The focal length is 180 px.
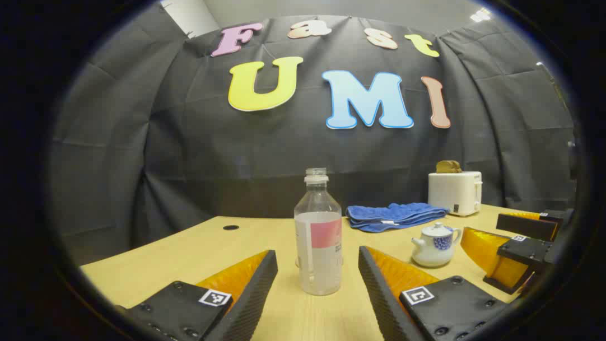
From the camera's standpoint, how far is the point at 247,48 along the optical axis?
27.25 inches

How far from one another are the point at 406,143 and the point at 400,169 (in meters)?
0.13

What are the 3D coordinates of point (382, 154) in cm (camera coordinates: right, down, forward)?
(31.5, -7.1, 65.6)

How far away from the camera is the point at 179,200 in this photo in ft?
2.23

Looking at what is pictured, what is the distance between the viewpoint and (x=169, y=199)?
0.68 meters

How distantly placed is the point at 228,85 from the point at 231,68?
0.398 feet

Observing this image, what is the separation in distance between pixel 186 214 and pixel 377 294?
0.85 m

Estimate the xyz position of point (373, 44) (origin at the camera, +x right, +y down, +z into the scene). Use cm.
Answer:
(36.5, -77.3, 67.5)

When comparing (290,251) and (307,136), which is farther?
(307,136)

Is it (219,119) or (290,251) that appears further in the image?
(219,119)

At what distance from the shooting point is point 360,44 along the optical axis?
26.61 inches

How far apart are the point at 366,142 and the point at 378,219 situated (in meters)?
0.34

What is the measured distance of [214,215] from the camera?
0.68m

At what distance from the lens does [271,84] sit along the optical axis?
678mm

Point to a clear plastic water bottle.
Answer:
(318, 237)

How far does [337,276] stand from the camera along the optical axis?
0.696 feet

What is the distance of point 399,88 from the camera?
0.66 meters

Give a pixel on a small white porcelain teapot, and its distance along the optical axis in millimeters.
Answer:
[434, 245], 219 millimeters
